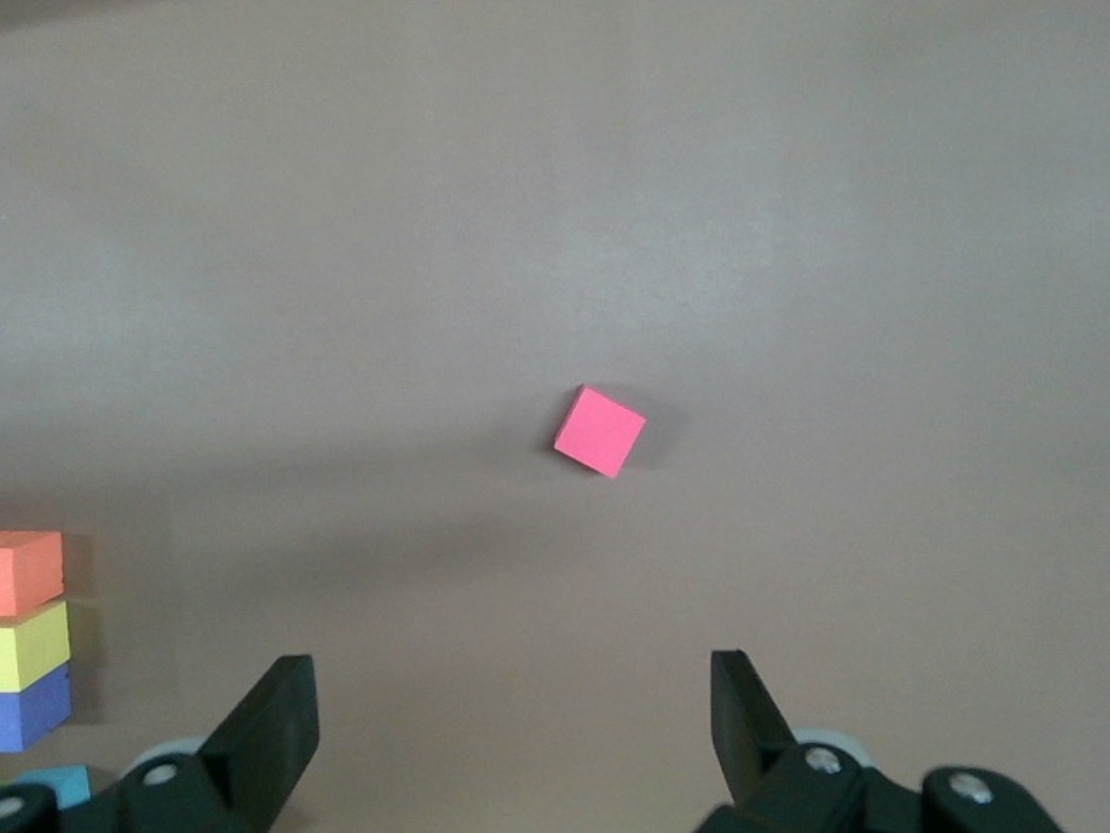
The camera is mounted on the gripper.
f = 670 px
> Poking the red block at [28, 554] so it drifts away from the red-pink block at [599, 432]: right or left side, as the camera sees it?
right
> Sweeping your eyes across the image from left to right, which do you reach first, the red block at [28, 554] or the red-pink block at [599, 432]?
the red block
